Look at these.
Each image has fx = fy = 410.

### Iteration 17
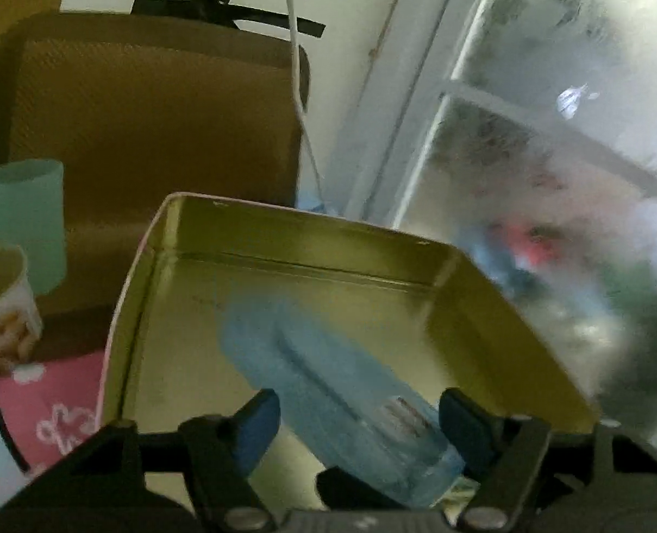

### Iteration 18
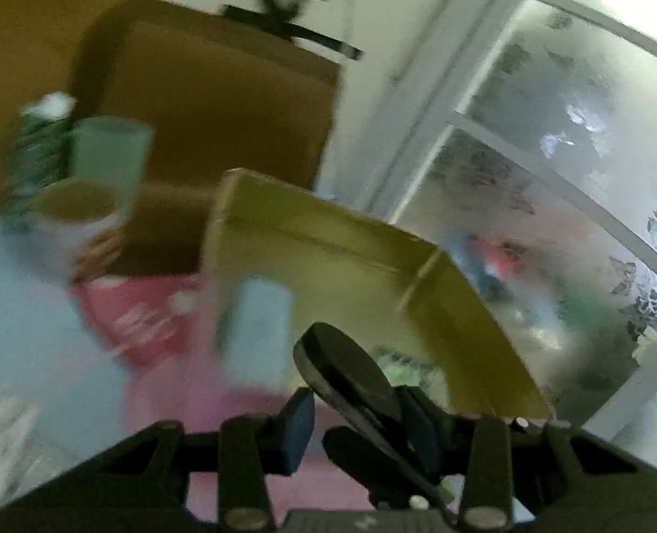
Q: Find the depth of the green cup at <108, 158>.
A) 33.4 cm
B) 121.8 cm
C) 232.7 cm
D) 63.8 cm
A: A
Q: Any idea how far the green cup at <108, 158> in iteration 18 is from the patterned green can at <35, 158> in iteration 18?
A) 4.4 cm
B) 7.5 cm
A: B
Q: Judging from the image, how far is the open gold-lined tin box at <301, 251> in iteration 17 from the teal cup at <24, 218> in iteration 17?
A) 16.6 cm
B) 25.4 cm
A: B
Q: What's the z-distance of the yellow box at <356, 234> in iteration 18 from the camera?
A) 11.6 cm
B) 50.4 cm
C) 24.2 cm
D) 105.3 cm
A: B
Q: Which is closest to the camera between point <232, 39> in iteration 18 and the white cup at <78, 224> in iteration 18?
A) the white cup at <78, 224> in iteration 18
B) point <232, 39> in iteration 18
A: A
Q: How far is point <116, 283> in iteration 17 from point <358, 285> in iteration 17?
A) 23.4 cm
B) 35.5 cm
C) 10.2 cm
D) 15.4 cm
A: A
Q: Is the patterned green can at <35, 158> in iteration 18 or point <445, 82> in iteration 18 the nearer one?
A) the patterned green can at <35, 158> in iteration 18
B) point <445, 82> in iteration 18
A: A
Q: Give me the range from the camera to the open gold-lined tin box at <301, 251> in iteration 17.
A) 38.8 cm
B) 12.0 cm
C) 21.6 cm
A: A
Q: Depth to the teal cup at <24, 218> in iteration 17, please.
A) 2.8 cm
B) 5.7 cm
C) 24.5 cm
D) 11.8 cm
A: C
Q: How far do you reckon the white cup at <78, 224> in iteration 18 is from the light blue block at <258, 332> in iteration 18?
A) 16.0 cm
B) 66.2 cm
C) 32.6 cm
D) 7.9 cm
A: A
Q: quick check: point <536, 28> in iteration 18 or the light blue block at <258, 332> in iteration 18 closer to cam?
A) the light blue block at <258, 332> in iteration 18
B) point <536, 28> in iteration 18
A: A
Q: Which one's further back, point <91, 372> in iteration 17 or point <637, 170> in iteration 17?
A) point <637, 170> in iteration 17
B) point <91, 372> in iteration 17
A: A
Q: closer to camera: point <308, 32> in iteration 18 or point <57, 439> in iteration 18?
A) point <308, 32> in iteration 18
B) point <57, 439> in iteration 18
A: B
